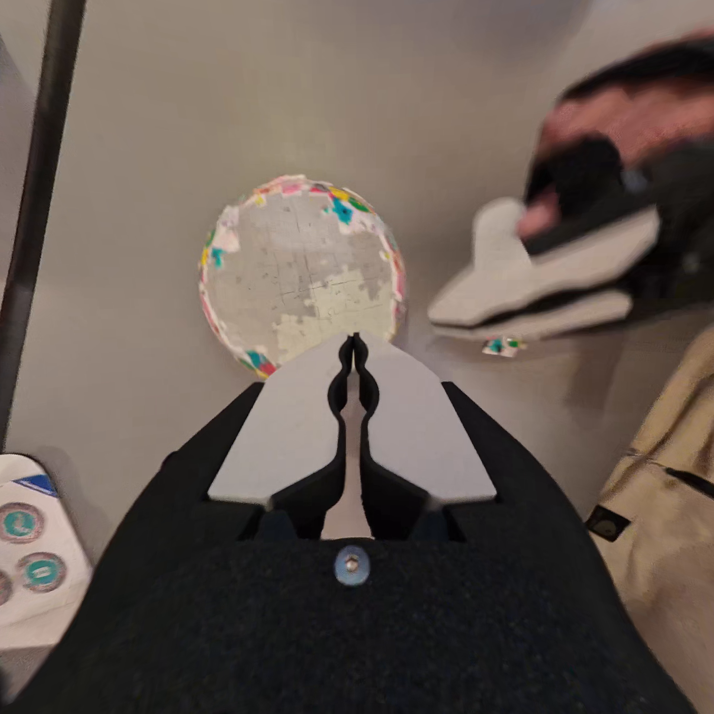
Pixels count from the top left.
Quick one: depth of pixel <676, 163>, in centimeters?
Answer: approx. 9.4cm
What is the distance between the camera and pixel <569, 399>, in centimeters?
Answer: approx. 29.2cm
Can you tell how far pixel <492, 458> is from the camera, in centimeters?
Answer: approx. 7.1cm
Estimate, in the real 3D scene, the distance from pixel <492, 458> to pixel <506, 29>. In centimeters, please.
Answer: approx. 32.9cm
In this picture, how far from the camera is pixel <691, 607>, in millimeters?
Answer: approx. 298mm
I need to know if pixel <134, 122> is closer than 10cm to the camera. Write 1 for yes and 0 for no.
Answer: 0
